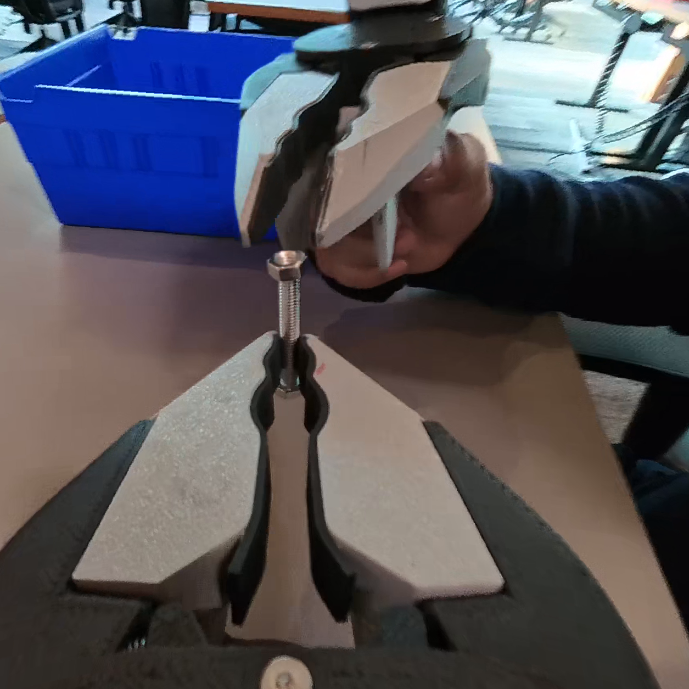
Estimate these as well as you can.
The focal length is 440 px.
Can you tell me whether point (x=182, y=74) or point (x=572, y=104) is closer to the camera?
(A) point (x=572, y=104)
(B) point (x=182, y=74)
(B) point (x=182, y=74)
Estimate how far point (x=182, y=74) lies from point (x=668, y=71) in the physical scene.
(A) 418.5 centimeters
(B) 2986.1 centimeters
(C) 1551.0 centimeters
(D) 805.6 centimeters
(A) 418.5 centimeters
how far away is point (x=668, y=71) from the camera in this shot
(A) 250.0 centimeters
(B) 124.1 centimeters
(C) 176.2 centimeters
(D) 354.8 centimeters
(D) 354.8 centimeters
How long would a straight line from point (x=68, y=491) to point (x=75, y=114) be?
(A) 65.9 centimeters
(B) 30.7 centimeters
(B) 30.7 centimeters
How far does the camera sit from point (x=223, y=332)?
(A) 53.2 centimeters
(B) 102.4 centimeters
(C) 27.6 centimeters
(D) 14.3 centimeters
(C) 27.6 centimeters
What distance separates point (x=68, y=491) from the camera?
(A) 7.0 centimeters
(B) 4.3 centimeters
(A) 7.0 centimeters
